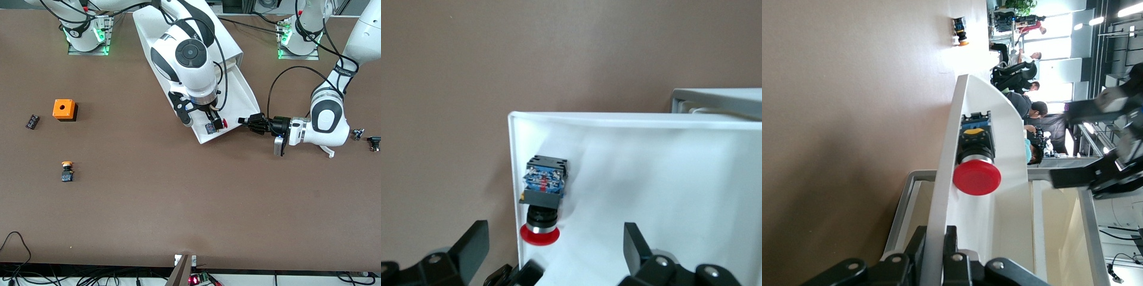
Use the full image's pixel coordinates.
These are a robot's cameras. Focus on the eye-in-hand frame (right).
(1) The button at (977, 177) closer than 46 centimetres to the lens? Return a boolean.
Solution: true
(2) From where the camera sits, does the spot at (959, 130) lie nearer than the spot at (810, 101)? Return a boolean.
Solution: true
(3) Distance of the spot at (764, 175) from the lens?
Solution: ~19.2 centimetres
(4) What's the z-distance of the wall at (955, 133) from the camera?
Solution: ~19.9 centimetres
(5) does the spot at (788, 46) exceed 14 centimetres in distance from the camera
Return a boolean.
Solution: true
(6) Which is the closer of the two, the spot at (1138, 176) or the spot at (766, 157)?
Solution: the spot at (766, 157)
